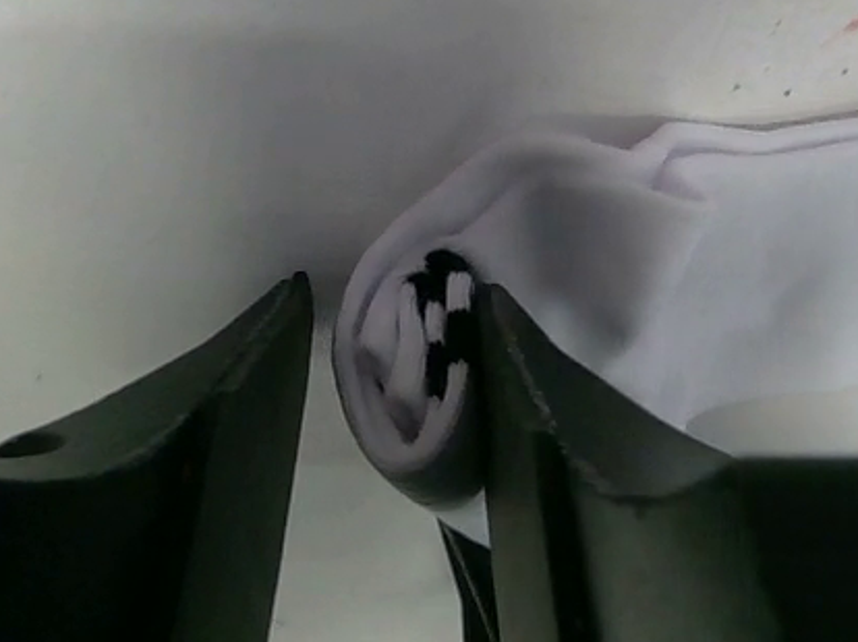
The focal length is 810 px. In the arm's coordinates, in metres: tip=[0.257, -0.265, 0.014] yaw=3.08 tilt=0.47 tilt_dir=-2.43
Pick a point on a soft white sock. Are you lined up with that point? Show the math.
Soft white sock: at (711, 268)
Going straight down, the gripper lands at: (389, 298)
Gap right in the picture ≈ 0.074 m
Gap up in the picture ≈ -0.012 m (measured in the arm's xy plane; from this camera angle, the point appears above the landing spot)
Picture right, in the arm's axes = (cos(yaw), sin(yaw)) = (cos(3.08), sin(3.08)) = (-0.998, 0.062)
Picture up, in the arm's axes = (-sin(yaw), cos(yaw)) = (-0.062, -0.998)
Move = gap right · picture right + gap up · picture up = 0.074 · (-0.998, 0.062) + (-0.012) · (-0.062, -0.998) = (-0.073, 0.017) m
Target = tip + move = (0.257, -0.265) + (-0.073, 0.017) = (0.184, -0.248) m
Length of the move = √((-0.073)² + 0.017²) = 0.075 m
Lined up (within 0.02 m)? 0.075 ≥ 0.02, so no
